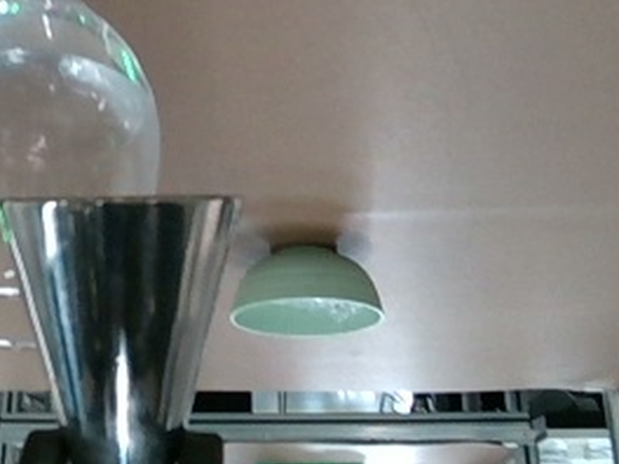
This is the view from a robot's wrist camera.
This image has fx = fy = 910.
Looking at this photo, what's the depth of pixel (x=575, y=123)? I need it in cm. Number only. 59.2
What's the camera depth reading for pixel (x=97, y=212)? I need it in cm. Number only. 13.0
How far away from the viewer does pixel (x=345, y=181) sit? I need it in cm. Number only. 66.6
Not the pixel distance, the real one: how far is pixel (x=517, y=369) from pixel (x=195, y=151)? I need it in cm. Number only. 83.5
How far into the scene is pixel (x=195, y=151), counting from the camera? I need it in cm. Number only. 60.8
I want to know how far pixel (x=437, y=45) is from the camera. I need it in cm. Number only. 49.3
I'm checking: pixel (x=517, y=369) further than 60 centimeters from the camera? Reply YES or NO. YES
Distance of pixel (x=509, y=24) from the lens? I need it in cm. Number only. 47.9
